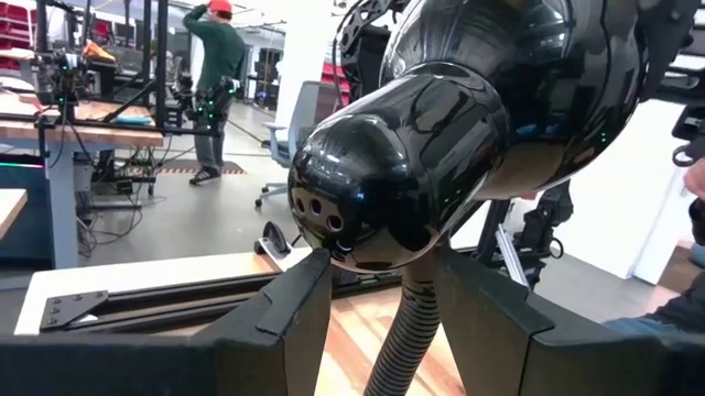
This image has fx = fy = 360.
Q1. Give me the range from the camera to the spot at column 675, row 231.
A1. around 2.82 metres

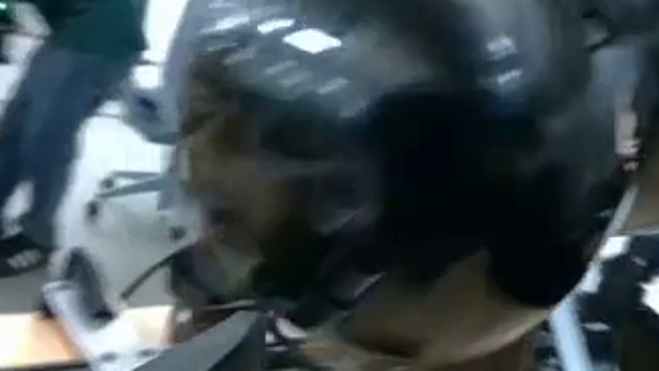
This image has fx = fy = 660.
Q2. Give me the range from the camera to the spot at column 37, row 73.
A2. around 2.06 metres

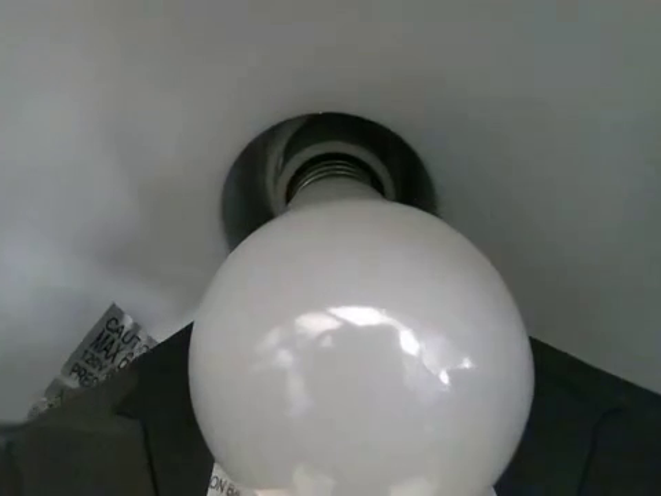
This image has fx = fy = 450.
Q3. Give me the range from the camera to the spot at column 353, row 280.
A3. around 0.06 metres

